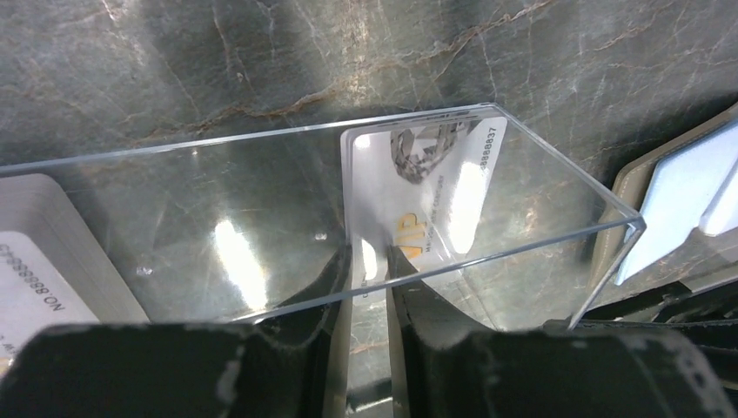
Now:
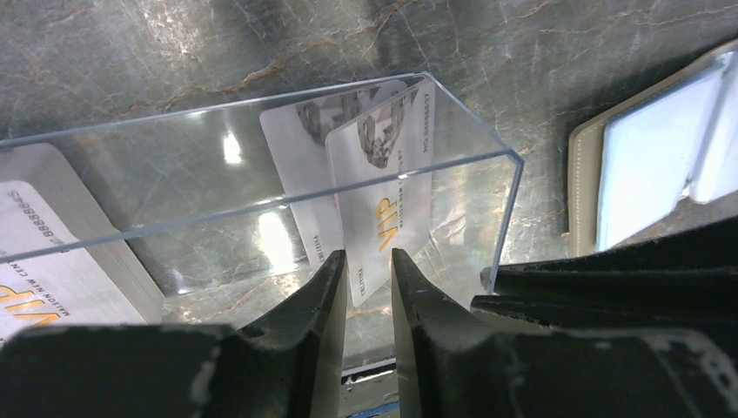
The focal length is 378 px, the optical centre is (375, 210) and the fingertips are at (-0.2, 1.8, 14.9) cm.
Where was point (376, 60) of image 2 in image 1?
[444, 88]
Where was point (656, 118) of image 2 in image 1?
[696, 160]
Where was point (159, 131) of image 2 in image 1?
[186, 160]
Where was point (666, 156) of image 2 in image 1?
[694, 193]
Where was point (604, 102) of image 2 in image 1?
[648, 138]
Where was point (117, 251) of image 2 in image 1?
[117, 295]
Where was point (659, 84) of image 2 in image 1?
[705, 124]
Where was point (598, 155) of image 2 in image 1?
[639, 193]
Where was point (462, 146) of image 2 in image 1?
[513, 177]
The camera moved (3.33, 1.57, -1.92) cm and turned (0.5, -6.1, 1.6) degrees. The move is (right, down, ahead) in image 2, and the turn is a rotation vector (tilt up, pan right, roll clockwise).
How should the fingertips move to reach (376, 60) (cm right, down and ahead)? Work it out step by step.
Same point in image 1: (444, 88)
Lens distortion: small
With the camera's turn undone = (444, 88) rotated by (-0.5, 6.1, -1.6) degrees = (483, 86)
Disparity in x = 483 - 376 = 107 px
Pixels from centre = 483 - 375 = 108 px
Depth = (focal length * move right - pixels from centre * move ahead) / disparity = (378 * 3.33 - 108 * (-1.92)) / 107 = (1258.74 - (-207.36)) / 107 = 1466.1 / 107 = 13.7 cm
Right of the camera = (x - centre x) * depth / focal length = (376 - 375) * 13.7 / 378 = 0.0 cm
Down from the camera = (y - centre y) * depth / focal length = (60 - 210) * 13.7 / 378 = -5.4 cm
From the fingertips = (right, down, depth) - fingertips = (0.0, -5.4, 13.7) - (-0.2, 1.8, 14.9) = (0.2, -7.2, -1.2) cm
Would closing now pinch that exact spot? no
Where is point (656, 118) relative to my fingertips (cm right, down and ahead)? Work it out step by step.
Same point in image 1: (696, 160)
Lens distortion: small
With the camera's turn undone = (696, 160) rotated by (-0.5, 6.1, -1.6) degrees = (770, 148)
Disparity in x = 770 - 656 = 114 px
Pixels from centre = 770 - 375 = 395 px
Depth = (focal length * move right - pixels from centre * move ahead) / disparity = (378 * 3.33 - 395 * (-1.92)) / 114 = (1258.74 - (-758.4)) / 114 = 2017.14 / 114 = 17.7 cm
Right of the camera: about 13.3 cm
Down from the camera: about -4.4 cm
From the fingertips = (right, down, depth) - fingertips = (13.3, -4.4, 17.7) - (-0.2, 1.8, 14.9) = (13.5, -6.2, 2.8) cm
Would closing now pinch that exact spot? no
